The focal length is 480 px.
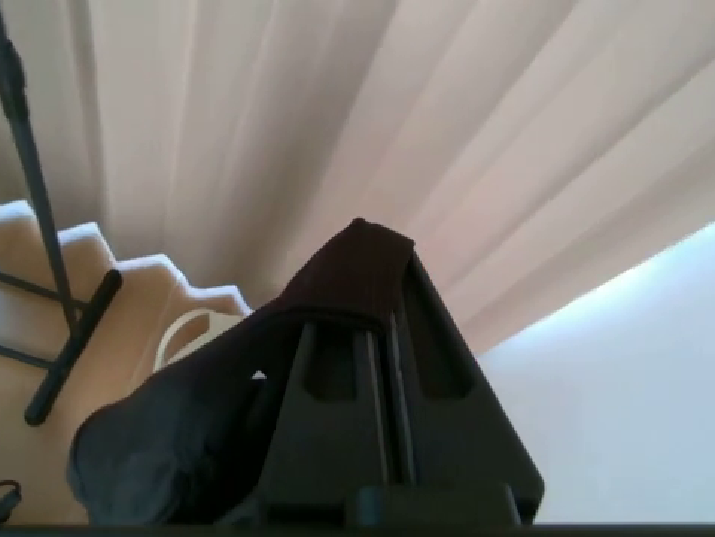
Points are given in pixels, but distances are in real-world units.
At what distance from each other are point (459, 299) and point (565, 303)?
0.220 metres

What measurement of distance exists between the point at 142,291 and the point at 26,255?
0.297 metres

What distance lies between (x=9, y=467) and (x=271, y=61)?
0.977m

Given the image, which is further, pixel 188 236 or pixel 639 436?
pixel 188 236

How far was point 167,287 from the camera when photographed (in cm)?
128.0

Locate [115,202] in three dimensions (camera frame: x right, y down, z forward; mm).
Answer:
(-529, -145, 1029)

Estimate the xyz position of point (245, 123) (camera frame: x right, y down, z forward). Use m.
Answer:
(-0.186, -0.240, 0.790)

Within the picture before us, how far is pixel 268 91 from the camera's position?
74.3 cm

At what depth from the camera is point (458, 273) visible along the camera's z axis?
41.42 inches

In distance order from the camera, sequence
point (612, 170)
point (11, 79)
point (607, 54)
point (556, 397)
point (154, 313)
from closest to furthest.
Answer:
point (11, 79) < point (607, 54) < point (612, 170) < point (556, 397) < point (154, 313)

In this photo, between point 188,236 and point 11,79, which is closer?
point 11,79

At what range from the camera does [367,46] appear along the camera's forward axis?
0.650 meters

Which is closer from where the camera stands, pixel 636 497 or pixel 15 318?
pixel 636 497

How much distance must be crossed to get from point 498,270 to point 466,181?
26.5 cm

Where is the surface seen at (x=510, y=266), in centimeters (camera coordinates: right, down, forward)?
(30.8, -0.5, 99.8)

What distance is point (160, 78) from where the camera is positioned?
0.804m

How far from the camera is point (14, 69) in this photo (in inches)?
19.49

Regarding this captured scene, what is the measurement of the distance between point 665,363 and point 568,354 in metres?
0.221

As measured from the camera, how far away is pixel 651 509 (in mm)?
739

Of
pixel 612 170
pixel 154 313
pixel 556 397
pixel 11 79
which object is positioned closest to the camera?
pixel 11 79

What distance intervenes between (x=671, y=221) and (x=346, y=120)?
0.559m

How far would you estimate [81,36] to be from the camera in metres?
0.777

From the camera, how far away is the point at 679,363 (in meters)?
0.783
